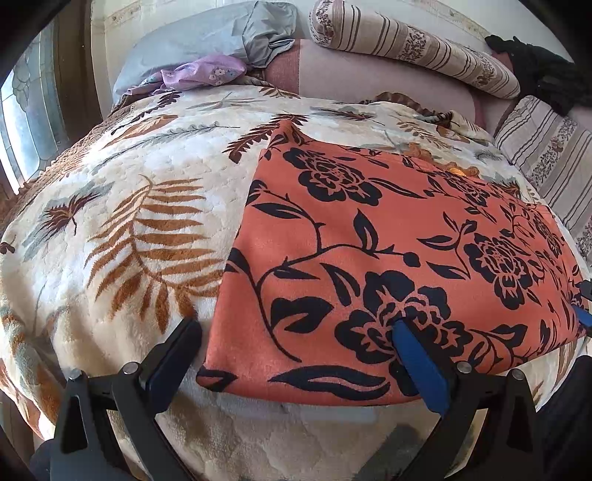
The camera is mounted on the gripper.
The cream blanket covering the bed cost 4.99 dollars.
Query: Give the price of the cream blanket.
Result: 4.99 dollars
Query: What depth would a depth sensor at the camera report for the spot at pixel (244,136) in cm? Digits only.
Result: 27.6
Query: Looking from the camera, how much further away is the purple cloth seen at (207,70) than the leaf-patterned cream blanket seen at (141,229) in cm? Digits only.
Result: 25.4
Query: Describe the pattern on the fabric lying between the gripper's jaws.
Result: It has dark flowers, leaves and curling vines on an orange-red background.
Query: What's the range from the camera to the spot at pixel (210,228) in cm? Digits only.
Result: 15.5
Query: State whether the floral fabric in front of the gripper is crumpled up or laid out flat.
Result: Laid out flat
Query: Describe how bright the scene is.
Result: Brightly lit
